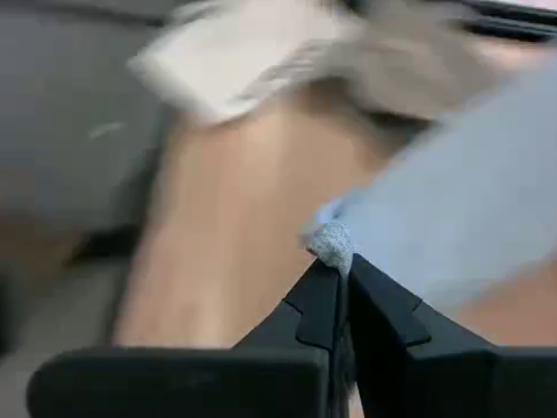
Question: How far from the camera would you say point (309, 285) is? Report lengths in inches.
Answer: That's 3.2 in.

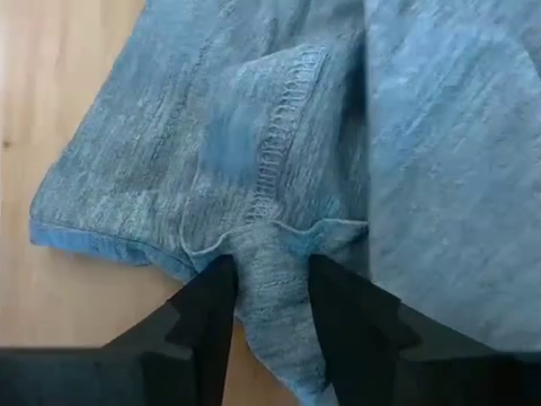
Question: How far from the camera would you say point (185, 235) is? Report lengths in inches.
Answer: That's 3.9 in.

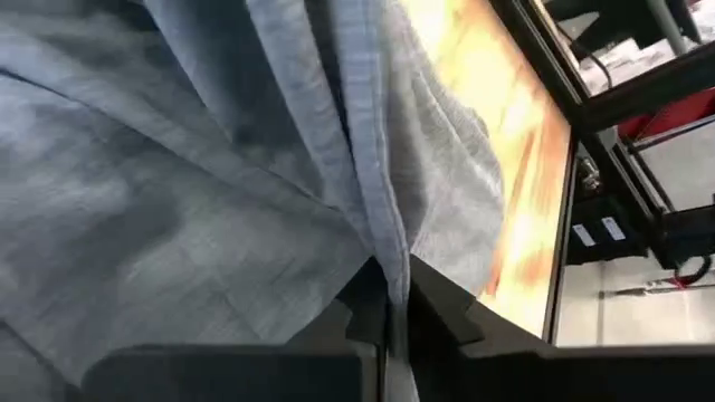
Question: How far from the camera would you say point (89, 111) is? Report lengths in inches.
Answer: That's 4.5 in.

